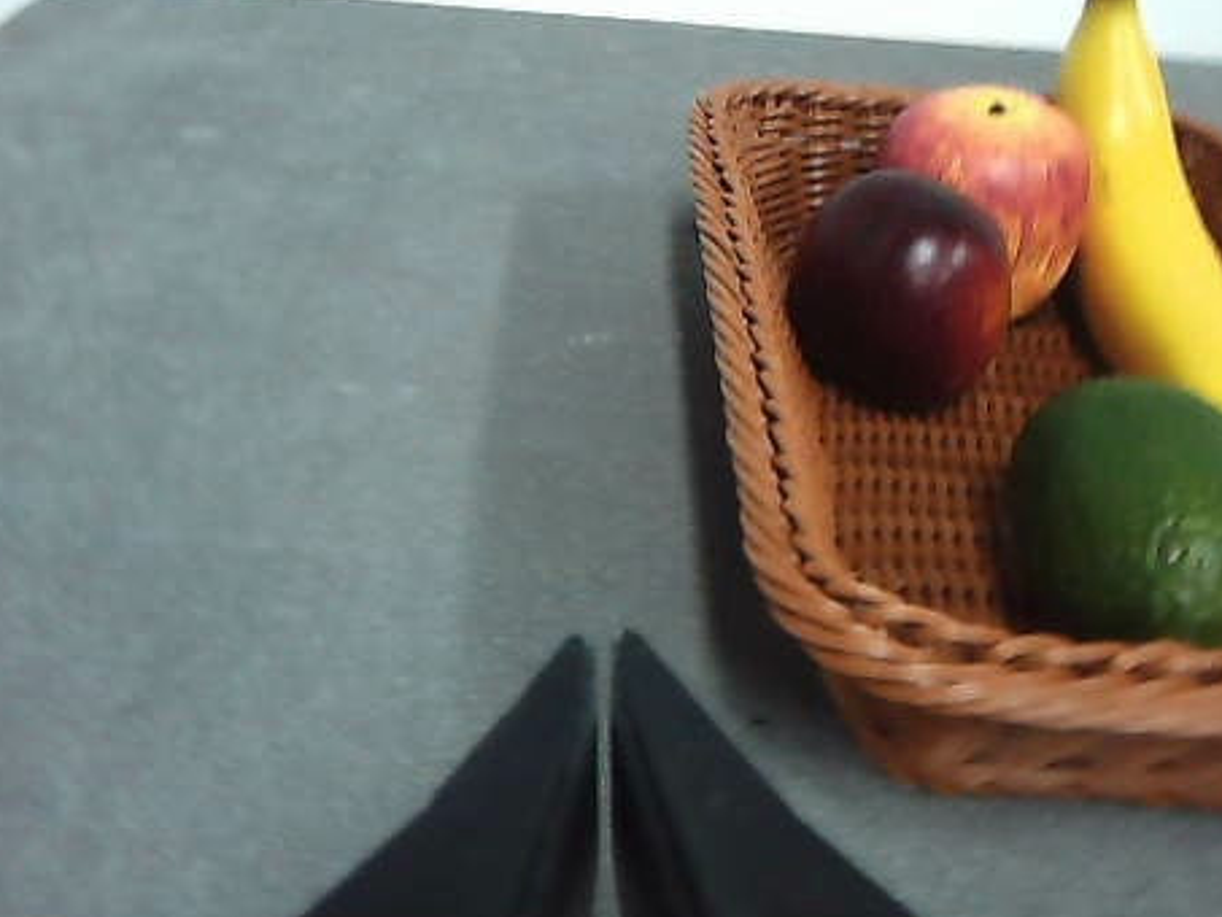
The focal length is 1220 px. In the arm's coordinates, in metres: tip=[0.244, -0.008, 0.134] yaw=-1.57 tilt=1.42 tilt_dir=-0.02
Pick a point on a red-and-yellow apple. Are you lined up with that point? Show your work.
Red-and-yellow apple: pixel (991, 173)
Where the gripper would land, going straight down: below the picture
Error right in the picture ~ 0.117 m
Error up in the picture ~ 0.253 m
Picture right, in the arm's axes = (cos(yaw), sin(yaw)) = (cos(-1.57), sin(-1.57)) = (0.001, -1.000)
Picture up, in the arm's axes = (-sin(yaw), cos(yaw)) = (1.000, 0.001)
Move = error right * picture right + error up * picture up = 0.117 * (0.001, -1.000) + 0.253 * (1.000, 0.001) = (0.253, -0.117) m
Target = tip + move = (0.244, -0.008) + (0.253, -0.117) = (0.497, -0.125) m
Distance to move = sqrt(0.253**2 + (-0.117)**2) = 0.279 m
Lined up (within 0.02 m)? 0.279 >= 0.02, so no
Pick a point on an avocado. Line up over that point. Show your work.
Avocado: pixel (1150, 511)
Where the gripper would land, going straight down: below the picture
Error right in the picture ~ 0.116 m
Error up in the picture ~ 0.113 m
Picture right, in the arm's axes = (cos(yaw), sin(yaw)) = (cos(-1.57), sin(-1.57)) = (0.001, -1.000)
Picture up, in the arm's axes = (-sin(yaw), cos(yaw)) = (1.000, 0.001)
Move = error right * picture right + error up * picture up = 0.116 * (0.001, -1.000) + 0.113 * (1.000, 0.001) = (0.113, -0.116) m
Target = tip + move = (0.244, -0.008) + (0.113, -0.116) = (0.357, -0.124) m
Distance to move = sqrt(0.113**2 + (-0.116)**2) = 0.162 m
Lined up to begin with (within 0.02 m)? 0.162 >= 0.02, so no
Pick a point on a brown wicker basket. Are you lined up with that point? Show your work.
Brown wicker basket: pixel (802, 511)
Where the gripper would land, going straight down: below the picture
Error right in the picture ~ 0.040 m
Error up in the picture ~ 0.095 m
Picture right, in the arm's axes = (cos(yaw), sin(yaw)) = (cos(-1.57), sin(-1.57)) = (0.001, -1.000)
Picture up, in the arm's axes = (-sin(yaw), cos(yaw)) = (1.000, 0.001)
Move = error right * picture right + error up * picture up = 0.040 * (0.001, -1.000) + 0.095 * (1.000, 0.001) = (0.095, -0.040) m
Target = tip + move = (0.244, -0.008) + (0.095, -0.040) = (0.339, -0.048) m
Distance to move = sqrt(0.095**2 + (-0.040)**2) = 0.103 m
Lined up (within 0.02 m)? 0.103 >= 0.02, so no
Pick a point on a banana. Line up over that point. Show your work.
Banana: pixel (1166, 214)
Where the gripper would land, going straight down: below the picture
Error right in the picture ~ 0.177 m
Error up in the picture ~ 0.262 m
Picture right, in the arm's axes = (cos(yaw), sin(yaw)) = (cos(-1.57), sin(-1.57)) = (0.001, -1.000)
Picture up, in the arm's axes = (-sin(yaw), cos(yaw)) = (1.000, 0.001)
Move = error right * picture right + error up * picture up = 0.177 * (0.001, -1.000) + 0.262 * (1.000, 0.001) = (0.262, -0.177) m
Target = tip + move = (0.244, -0.008) + (0.262, -0.177) = (0.506, -0.185) m
Distance to move = sqrt(0.262**2 + (-0.177)**2) = 0.316 m
Lined up to begin with (within 0.02 m)? 0.316 >= 0.02, so no
